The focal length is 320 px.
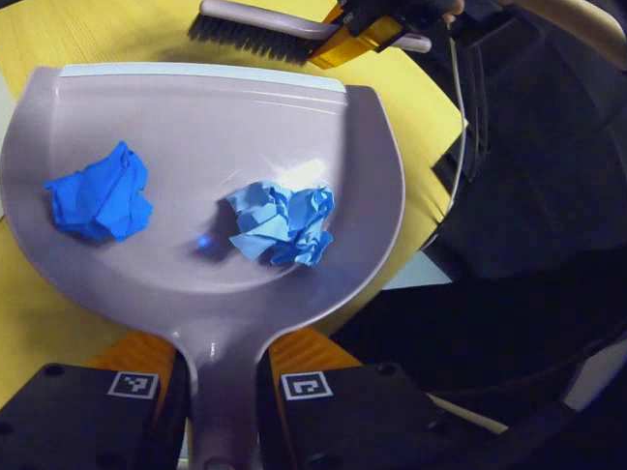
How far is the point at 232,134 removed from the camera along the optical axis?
145 millimetres

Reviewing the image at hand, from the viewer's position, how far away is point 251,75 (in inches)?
5.54

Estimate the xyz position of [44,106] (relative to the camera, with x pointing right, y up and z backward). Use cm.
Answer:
(-13.1, 7.3, -9.9)

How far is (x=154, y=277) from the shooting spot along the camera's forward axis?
0.129 metres

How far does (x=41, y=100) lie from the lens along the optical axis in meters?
0.095

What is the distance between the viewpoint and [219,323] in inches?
4.73

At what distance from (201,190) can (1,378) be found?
0.968ft

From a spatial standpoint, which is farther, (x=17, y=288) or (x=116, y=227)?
(x=17, y=288)

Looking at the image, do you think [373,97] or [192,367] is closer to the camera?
[192,367]

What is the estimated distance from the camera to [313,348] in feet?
0.362

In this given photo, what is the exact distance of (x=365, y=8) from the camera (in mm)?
169

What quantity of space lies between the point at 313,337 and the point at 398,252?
0.254 metres

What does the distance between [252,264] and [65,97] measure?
0.142 meters

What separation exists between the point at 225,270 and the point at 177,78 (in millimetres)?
114

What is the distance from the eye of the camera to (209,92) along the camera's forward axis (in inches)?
5.36

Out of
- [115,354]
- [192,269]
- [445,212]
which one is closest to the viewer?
[115,354]

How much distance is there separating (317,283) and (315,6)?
0.560m

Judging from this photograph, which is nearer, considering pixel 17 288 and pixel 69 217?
pixel 69 217

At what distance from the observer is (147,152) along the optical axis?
129 mm

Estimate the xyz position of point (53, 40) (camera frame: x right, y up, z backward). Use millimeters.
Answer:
(-322, 296, -219)

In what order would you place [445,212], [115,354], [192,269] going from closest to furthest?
1. [115,354]
2. [192,269]
3. [445,212]

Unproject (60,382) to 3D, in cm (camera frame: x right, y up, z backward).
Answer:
(-6.6, -5.3, -5.7)

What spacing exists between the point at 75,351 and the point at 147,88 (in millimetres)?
249
